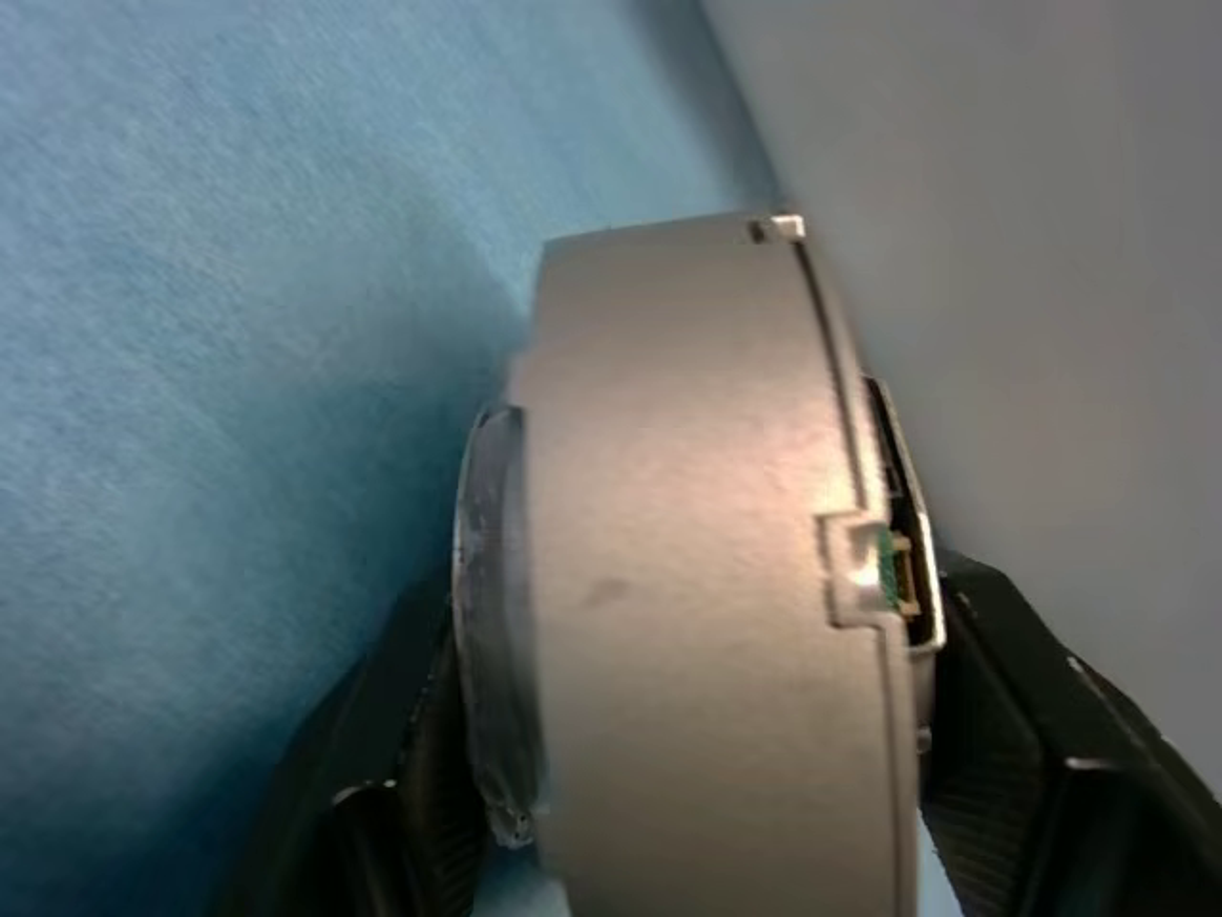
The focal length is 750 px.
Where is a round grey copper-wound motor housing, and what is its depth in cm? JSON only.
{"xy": [694, 644], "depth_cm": 5.9}
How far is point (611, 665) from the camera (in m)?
0.06
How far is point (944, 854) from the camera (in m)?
0.08
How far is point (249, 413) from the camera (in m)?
0.09
